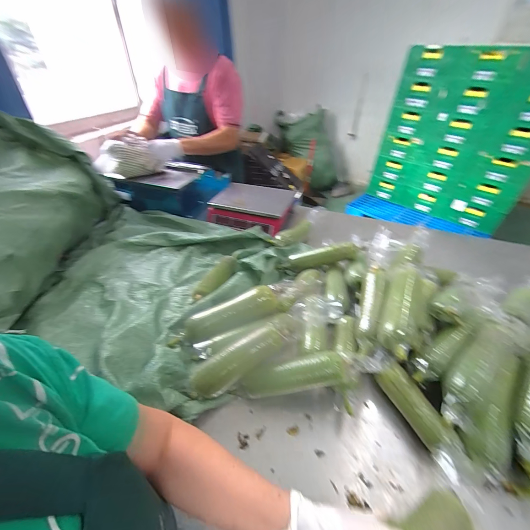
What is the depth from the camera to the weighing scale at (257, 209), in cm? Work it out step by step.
Edges: (210, 200), (290, 216)
True span across the line of sight ≈ 34.0 cm
Span in the image = √((290 - 210)² + (216 - 200)²) = 82 px
Focal length ≈ 260 px
Distance from the camera = focal length × true span / span in the image = 260 × 34.0 / 82 = 107.8 cm
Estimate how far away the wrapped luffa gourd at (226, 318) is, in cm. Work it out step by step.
Edges: (184, 333), (277, 294)
True span across the line of sight ≈ 24.8 cm
Span in the image = √((277 - 184)² + (333 - 294)²) = 101 px
Distance from the camera = focal length × true span / span in the image = 260 × 24.8 / 101 = 63.8 cm
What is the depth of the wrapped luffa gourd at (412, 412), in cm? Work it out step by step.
Edges: (384, 368), (445, 444)
True span across the line of sight ≈ 19.0 cm
Span in the image = √((445 - 384)² + (444 - 368)²) = 97 px
Distance from the camera = focal length × true span / span in the image = 260 × 19.0 / 97 = 50.9 cm
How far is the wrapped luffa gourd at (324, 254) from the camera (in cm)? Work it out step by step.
Edges: (280, 265), (359, 249)
True span across the line of sight ≈ 24.8 cm
Span in the image = √((359 - 280)² + (265 - 249)²) = 81 px
Distance from the camera = focal length × true span / span in the image = 260 × 24.8 / 81 = 79.6 cm
